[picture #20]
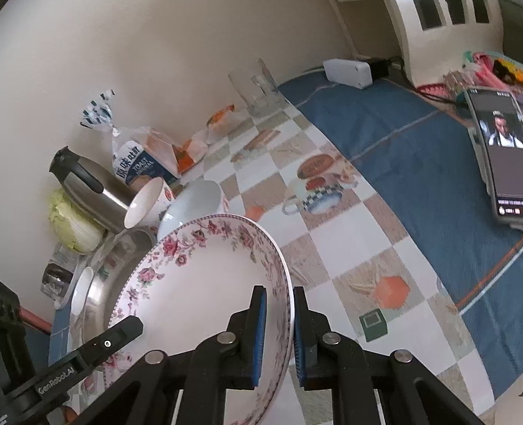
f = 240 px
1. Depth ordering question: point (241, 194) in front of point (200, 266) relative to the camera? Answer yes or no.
No.
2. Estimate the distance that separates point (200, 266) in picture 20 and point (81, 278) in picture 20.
The actual distance between point (200, 266) in picture 20 and point (81, 278) in picture 20 is close to 43.0 centimeters.
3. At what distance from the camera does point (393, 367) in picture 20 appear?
Relative to the camera, point (393, 367) in picture 20 sits at a depth of 5.4 centimeters.
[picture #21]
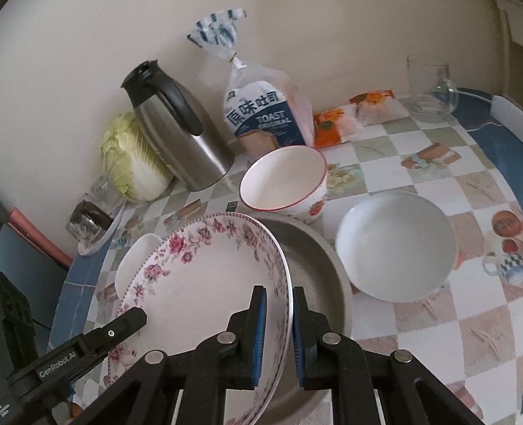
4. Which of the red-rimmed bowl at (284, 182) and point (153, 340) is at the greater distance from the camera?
Checking the red-rimmed bowl at (284, 182) against point (153, 340), the farther from the camera turns out to be the red-rimmed bowl at (284, 182).
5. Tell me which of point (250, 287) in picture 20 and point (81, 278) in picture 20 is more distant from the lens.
Between point (250, 287) in picture 20 and point (81, 278) in picture 20, the greater distance from the camera belongs to point (81, 278) in picture 20.
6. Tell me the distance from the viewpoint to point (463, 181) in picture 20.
The distance from the camera to point (463, 181) in picture 20 is 18.1 centimeters.
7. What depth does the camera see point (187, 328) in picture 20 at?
The image puts point (187, 328) in picture 20 at a depth of 15.7 centimeters.
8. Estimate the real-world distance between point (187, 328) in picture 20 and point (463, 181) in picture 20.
The segment joining point (187, 328) in picture 20 and point (463, 181) in picture 20 has a length of 30.1 centimeters.
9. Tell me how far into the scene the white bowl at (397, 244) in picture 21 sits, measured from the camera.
The white bowl at (397, 244) in picture 21 is at a depth of 20.7 centimeters.
